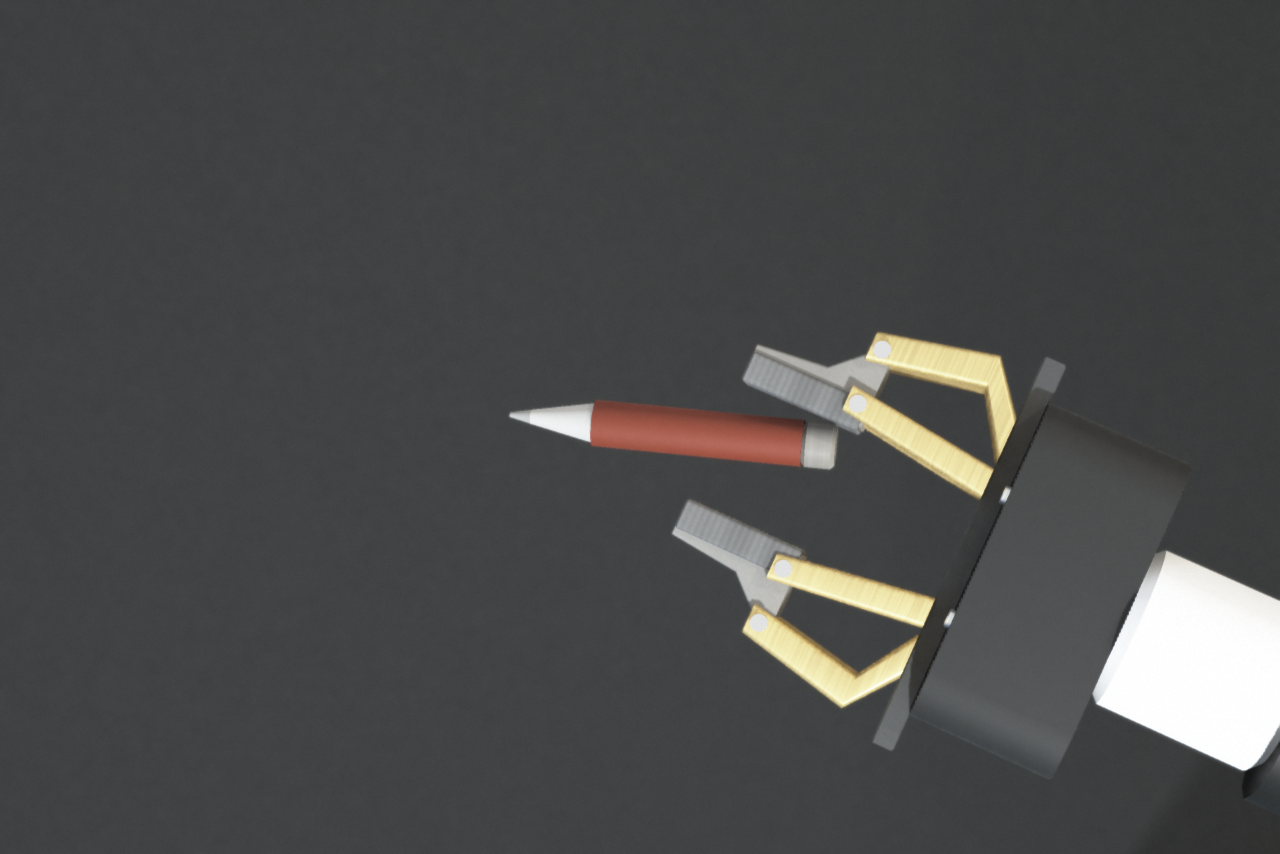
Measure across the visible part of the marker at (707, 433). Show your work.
Real size ≈ 8.6 cm
Opposite edges: (510, 414), (836, 446)
Apparent size = √((836 - 510)² + (446 - 414)²) = 328 px
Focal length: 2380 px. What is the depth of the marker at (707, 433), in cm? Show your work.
Distance = focal length × real size / apparent size = 2380 × 8.6 / 328 = 62.4 cm
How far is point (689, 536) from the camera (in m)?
0.609
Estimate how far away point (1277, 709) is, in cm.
57.7
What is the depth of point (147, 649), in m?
1.727
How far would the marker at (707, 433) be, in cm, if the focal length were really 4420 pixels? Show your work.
Distance = focal length × real size / apparent size = 4420 × 8.6 / 328 = 115.9 cm
